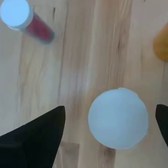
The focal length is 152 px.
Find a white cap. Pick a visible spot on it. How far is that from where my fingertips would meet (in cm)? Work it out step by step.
Where the fingertips would meet: at (109, 112), depth ≈ 11.0 cm
White cap: at (118, 119), depth ≈ 11.1 cm
Ahead = object depth − fingertip depth = 11.1 − 11.0 = 0.1 cm
Right of the fingertips ≈ 0.7 cm
Down from the fingertips ≈ 0.6 cm
Distance = √(ahead² + right² + down²) = √(0.1² + 0.7² + 0.6²) = 0.9 cm
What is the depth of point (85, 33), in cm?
18.3
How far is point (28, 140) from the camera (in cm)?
6.1
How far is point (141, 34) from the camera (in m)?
0.177
